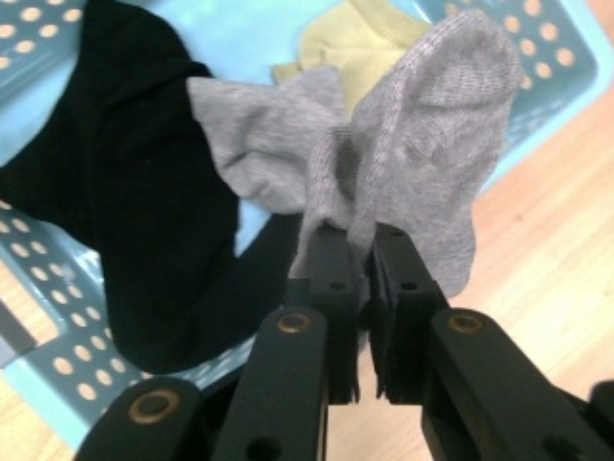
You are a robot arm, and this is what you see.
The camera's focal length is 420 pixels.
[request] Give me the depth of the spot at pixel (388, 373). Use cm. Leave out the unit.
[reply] 8.2
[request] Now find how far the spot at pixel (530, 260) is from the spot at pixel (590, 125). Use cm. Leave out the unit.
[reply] 10.3
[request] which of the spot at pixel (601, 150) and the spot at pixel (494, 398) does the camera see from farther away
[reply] spot at pixel (601, 150)
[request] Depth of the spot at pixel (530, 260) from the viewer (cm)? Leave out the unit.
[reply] 27.7
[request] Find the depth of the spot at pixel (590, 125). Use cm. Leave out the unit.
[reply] 28.1
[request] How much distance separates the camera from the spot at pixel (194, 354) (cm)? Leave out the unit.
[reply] 23.2
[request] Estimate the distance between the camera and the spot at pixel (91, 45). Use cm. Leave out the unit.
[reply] 23.3
